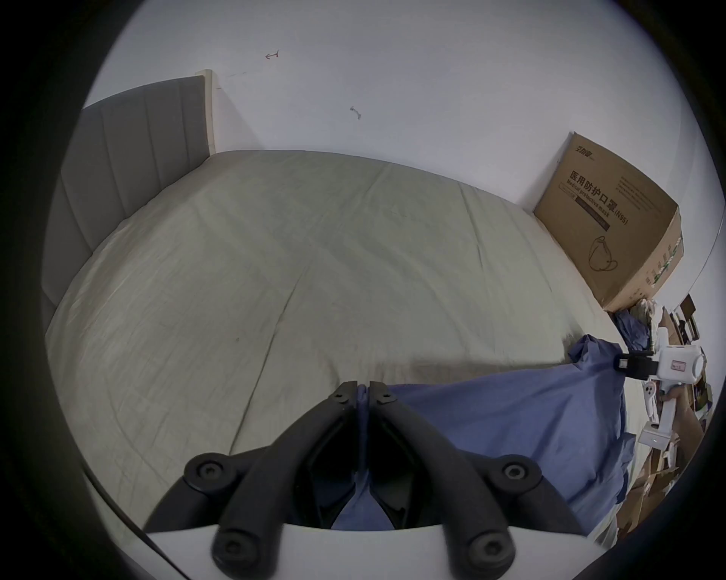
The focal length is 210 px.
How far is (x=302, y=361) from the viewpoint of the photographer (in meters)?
0.20

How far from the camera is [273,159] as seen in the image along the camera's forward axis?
0.58m

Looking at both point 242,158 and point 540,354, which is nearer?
point 540,354

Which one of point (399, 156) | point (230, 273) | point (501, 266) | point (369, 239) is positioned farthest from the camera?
point (399, 156)

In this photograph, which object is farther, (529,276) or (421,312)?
(529,276)

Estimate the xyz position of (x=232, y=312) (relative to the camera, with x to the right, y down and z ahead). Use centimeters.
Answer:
(-15.3, 2.5, 22.0)

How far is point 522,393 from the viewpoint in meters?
0.20

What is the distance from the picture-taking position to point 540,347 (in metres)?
0.27

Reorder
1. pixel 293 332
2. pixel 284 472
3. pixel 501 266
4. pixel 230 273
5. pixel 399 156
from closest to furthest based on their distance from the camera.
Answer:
pixel 284 472 < pixel 293 332 < pixel 230 273 < pixel 501 266 < pixel 399 156

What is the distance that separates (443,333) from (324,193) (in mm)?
378

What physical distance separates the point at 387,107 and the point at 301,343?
80.4 centimetres

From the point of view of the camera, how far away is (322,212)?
1.264 ft

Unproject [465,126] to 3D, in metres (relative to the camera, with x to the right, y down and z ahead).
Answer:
(0.385, -0.623, 0.595)

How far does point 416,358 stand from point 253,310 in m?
0.20

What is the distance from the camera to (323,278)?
0.28 m

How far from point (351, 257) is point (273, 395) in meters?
0.21

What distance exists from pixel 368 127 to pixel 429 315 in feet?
2.40

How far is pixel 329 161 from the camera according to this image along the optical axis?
0.61 meters

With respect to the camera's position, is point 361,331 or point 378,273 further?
point 378,273

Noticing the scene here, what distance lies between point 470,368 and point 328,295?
0.20 m

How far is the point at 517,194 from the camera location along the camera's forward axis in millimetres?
774

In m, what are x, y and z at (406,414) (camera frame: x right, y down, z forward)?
(0.017, 0.050, 0.076)

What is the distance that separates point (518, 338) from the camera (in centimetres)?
27.0
